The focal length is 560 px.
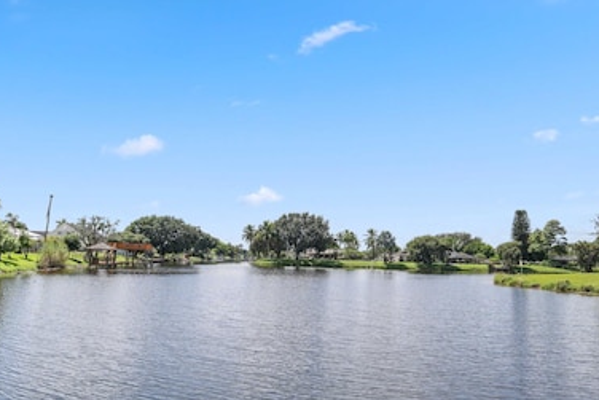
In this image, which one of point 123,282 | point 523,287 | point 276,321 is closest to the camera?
point 276,321

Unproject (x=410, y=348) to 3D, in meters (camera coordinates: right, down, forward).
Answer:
(4.46, 6.11, 23.39)

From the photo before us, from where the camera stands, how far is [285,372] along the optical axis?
17.9 meters

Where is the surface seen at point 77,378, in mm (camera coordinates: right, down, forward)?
(-6462, 5198, 15445)

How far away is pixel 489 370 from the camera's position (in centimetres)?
1959

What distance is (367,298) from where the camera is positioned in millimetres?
49417

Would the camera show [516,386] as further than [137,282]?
No

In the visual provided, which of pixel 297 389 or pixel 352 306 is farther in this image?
pixel 352 306

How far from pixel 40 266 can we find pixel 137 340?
60.6 m

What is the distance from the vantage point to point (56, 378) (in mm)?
15286

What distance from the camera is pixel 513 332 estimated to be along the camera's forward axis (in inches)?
1165

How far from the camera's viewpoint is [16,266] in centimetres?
6982

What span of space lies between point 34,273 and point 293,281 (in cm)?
3413

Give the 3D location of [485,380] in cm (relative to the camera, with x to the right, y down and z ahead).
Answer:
(573, 566, 1805)

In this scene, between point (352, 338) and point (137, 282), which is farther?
point (137, 282)

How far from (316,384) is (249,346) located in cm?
640

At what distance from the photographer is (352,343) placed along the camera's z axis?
24209 mm

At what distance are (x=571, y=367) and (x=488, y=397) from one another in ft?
22.4

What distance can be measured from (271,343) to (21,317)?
13413 millimetres

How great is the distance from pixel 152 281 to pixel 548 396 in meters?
52.4

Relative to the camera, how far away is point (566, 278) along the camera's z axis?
7012 centimetres

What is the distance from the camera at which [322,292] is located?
55.9 meters

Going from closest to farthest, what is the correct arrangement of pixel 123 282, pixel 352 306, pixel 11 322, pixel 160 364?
1. pixel 160 364
2. pixel 11 322
3. pixel 352 306
4. pixel 123 282
